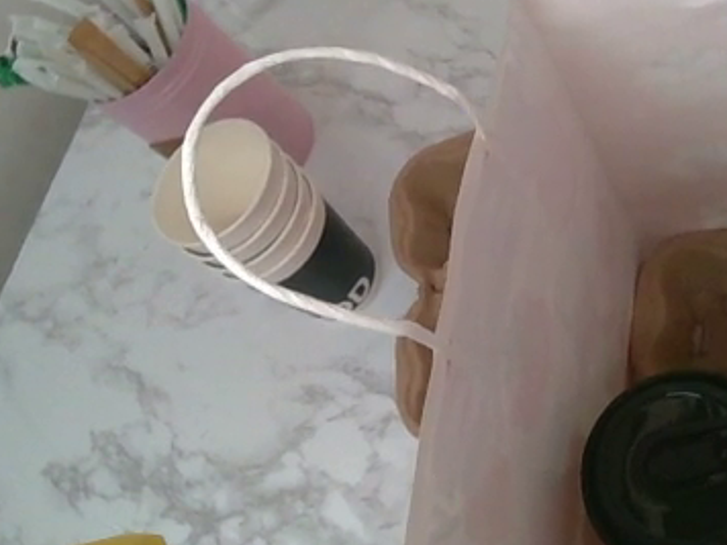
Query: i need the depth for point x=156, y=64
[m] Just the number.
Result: 0.582
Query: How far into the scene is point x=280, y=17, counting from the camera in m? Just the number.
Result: 0.801
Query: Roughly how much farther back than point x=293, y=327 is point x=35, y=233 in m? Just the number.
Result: 0.227
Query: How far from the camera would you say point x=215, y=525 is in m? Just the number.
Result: 0.593
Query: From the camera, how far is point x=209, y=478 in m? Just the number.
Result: 0.613
